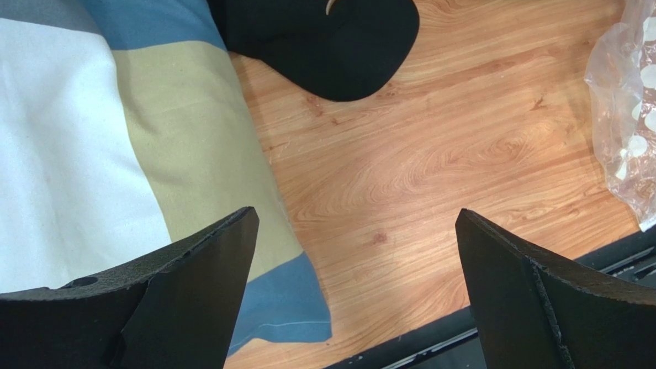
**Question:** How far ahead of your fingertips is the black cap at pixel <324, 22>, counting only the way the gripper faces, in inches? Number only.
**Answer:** 10.2

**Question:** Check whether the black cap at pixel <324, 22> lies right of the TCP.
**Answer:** no

